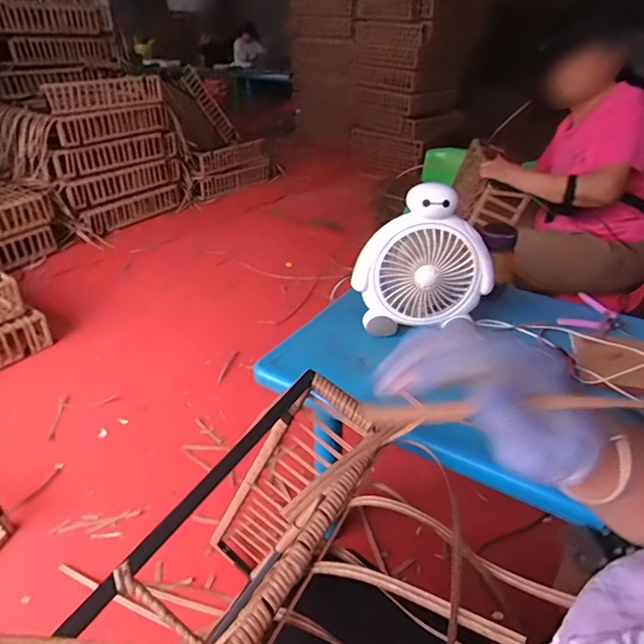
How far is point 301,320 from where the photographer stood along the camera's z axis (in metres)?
1.830

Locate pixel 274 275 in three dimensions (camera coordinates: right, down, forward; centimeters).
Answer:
(-23.0, -22.4, 225.7)

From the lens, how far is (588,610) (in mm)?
308

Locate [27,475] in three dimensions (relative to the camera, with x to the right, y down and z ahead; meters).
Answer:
(-0.784, 0.408, 1.242)

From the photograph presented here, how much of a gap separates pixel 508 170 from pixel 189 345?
47.18 inches

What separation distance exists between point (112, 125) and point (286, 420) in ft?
7.795

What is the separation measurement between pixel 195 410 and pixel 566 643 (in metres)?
1.285

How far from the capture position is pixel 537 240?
4.896 feet

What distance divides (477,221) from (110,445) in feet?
4.241

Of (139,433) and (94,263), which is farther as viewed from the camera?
(94,263)

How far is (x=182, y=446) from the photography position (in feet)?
4.422

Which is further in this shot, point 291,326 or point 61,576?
point 291,326

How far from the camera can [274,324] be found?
6.093 feet

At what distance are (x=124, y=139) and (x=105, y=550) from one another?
7.177 ft

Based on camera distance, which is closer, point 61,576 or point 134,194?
point 61,576

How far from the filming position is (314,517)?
1.602 ft

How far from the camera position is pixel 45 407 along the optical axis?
1.513 m

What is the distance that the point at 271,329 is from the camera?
1828mm

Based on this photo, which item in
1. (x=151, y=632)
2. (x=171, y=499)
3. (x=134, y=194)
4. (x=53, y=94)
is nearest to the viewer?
(x=151, y=632)

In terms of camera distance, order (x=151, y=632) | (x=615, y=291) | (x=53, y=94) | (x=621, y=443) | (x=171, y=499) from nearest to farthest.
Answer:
(x=621, y=443), (x=151, y=632), (x=171, y=499), (x=615, y=291), (x=53, y=94)

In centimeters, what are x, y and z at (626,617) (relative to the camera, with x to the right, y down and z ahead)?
(19.4, 18.8, 29.8)

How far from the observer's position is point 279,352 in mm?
864

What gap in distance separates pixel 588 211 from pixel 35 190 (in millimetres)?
2354
